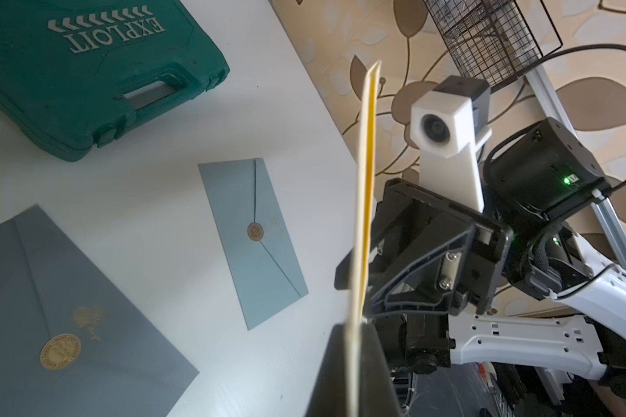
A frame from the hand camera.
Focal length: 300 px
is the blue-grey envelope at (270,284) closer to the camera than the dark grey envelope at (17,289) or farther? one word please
farther

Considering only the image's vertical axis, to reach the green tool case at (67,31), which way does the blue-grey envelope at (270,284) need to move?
up

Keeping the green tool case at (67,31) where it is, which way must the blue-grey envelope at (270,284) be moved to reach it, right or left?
left

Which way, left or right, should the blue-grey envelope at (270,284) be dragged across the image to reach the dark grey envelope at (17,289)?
left

